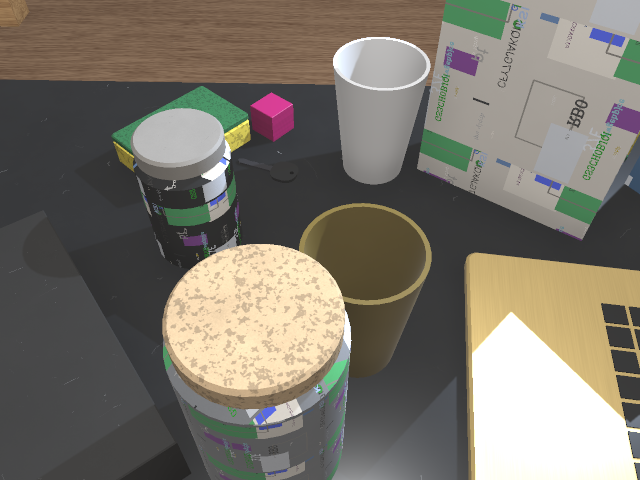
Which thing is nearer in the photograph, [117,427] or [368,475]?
[117,427]

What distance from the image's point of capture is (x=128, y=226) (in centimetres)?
47.7

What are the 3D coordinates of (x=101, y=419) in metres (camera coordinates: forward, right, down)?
(0.317, -0.120, 0.099)

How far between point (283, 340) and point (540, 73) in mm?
279

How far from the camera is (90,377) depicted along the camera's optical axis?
1.095 feet

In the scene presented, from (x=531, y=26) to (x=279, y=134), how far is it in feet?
0.815

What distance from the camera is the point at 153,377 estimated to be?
15.23 inches

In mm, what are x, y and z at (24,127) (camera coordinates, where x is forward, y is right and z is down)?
(562, -288, -110)

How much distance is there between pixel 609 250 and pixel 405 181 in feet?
0.573

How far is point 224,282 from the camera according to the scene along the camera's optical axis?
0.840ft

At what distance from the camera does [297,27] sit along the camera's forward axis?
90.47 inches

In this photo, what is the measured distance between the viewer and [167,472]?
1.065 feet

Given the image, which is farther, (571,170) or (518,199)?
(518,199)

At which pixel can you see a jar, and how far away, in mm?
(260,363), 230 mm

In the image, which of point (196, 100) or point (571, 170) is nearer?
point (571, 170)

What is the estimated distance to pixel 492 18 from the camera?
1.289 feet

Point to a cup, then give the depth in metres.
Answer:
(377, 110), 0.440 metres

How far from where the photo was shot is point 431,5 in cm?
241.9

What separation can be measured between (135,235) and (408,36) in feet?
6.608
